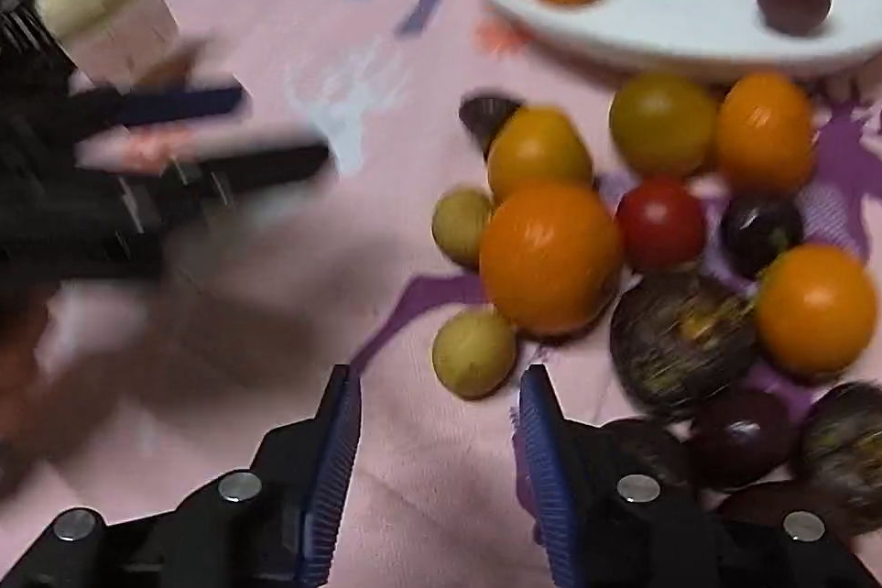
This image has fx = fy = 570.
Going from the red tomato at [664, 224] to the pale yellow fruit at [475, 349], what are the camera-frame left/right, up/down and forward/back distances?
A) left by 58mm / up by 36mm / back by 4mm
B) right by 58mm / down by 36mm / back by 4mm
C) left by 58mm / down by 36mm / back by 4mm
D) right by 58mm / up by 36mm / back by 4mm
C

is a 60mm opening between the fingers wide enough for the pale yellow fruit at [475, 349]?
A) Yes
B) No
A

